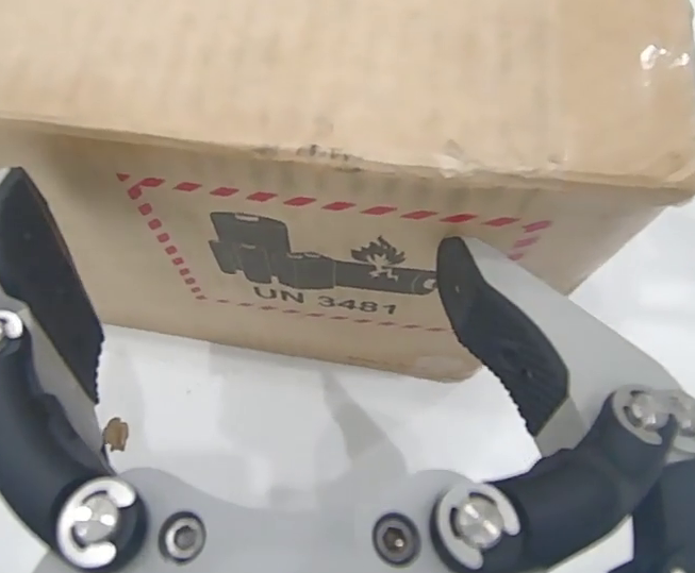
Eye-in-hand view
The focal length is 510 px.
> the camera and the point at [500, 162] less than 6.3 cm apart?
No
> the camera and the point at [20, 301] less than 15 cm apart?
Yes
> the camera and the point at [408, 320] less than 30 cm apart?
Yes
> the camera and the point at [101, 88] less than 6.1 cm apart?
No
